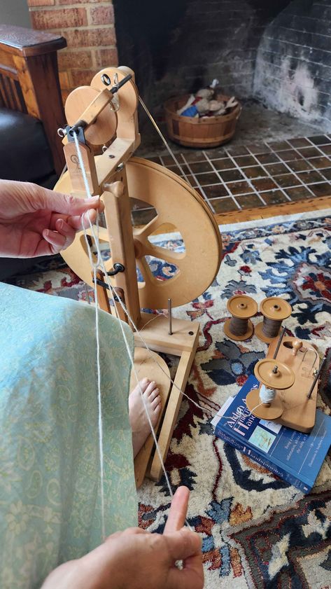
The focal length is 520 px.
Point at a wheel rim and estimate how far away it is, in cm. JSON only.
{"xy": [168, 212], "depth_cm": 106.1}
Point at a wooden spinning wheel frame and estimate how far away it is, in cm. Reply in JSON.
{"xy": [136, 241], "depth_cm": 113.7}
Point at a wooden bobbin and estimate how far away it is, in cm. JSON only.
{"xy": [271, 381], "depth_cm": 103.3}
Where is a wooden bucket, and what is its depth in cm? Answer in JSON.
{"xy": [199, 125], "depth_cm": 215.1}
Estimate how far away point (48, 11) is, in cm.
166.3
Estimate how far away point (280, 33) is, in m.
2.397
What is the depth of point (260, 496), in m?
1.025
